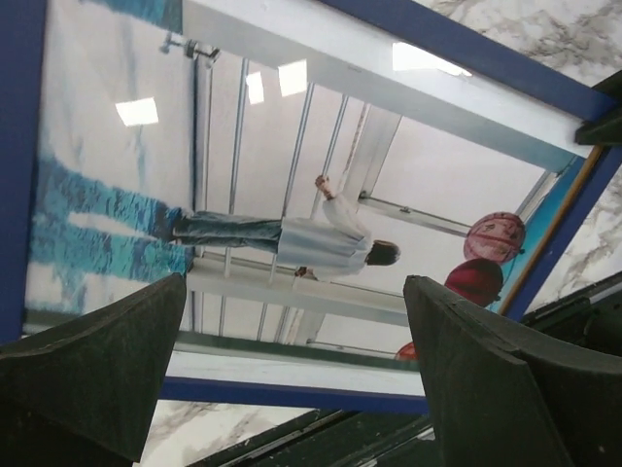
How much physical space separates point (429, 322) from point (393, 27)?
18.6 cm

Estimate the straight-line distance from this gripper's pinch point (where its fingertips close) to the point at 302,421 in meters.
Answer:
0.300

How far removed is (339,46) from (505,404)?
0.690 feet

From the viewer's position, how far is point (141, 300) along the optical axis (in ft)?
0.372

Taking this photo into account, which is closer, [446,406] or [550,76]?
[446,406]

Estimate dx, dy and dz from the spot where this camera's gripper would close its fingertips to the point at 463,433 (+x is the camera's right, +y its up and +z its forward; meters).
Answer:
(0.045, -0.031, -0.053)

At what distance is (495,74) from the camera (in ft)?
0.849

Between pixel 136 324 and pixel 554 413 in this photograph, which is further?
pixel 136 324

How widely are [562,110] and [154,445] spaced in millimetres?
437

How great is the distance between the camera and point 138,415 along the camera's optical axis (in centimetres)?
10.8

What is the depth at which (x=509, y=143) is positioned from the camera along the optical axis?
0.291 metres

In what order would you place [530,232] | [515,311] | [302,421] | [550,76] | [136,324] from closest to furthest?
[136,324] → [550,76] → [530,232] → [515,311] → [302,421]

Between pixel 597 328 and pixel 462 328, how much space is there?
22.21 inches

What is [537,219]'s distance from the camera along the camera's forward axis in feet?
1.074

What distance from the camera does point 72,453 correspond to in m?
0.079

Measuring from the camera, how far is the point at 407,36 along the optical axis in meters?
0.232

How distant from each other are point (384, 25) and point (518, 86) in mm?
112

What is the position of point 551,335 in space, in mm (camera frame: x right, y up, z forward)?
(332, -135, 525)

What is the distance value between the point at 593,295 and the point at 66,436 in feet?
2.182

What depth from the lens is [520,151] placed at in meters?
0.296

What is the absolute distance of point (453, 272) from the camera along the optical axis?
1.093 ft

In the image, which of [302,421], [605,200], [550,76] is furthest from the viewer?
[605,200]

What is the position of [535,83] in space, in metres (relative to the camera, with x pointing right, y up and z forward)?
(0.157, 0.110, 0.267)

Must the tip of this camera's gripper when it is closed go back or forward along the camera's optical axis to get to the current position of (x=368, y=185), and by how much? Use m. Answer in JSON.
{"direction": "forward", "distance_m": 0.134}

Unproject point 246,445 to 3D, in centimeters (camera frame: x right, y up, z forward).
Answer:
(-6.6, -20.4, 37.3)

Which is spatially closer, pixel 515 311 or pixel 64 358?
pixel 64 358

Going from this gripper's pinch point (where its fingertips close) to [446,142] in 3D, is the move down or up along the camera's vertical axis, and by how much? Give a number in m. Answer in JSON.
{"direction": "up", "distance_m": 0.090}
